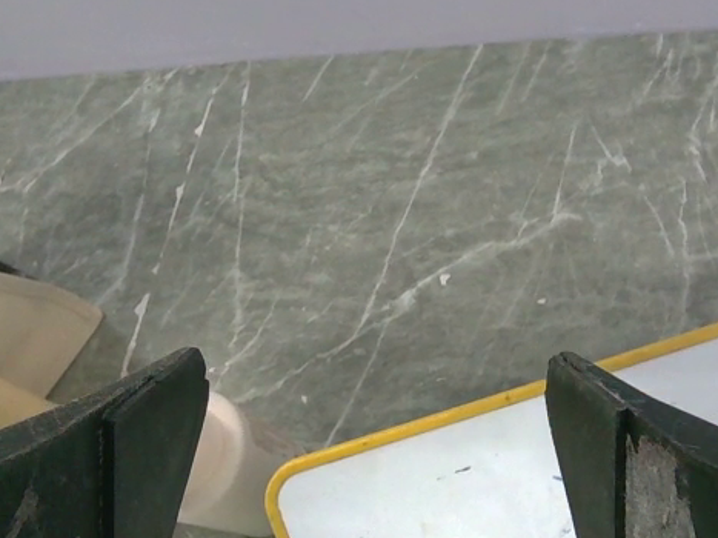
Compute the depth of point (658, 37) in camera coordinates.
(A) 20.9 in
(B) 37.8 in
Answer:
(A) 20.9 in
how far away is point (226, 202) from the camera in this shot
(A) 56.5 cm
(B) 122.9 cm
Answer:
(A) 56.5 cm
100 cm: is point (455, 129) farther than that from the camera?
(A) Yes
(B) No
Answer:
(B) No
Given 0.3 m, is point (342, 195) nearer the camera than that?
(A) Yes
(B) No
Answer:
(B) No
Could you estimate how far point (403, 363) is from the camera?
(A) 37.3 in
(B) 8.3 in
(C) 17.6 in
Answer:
(C) 17.6 in
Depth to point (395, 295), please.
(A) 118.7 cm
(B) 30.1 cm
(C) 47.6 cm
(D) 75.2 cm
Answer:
(C) 47.6 cm
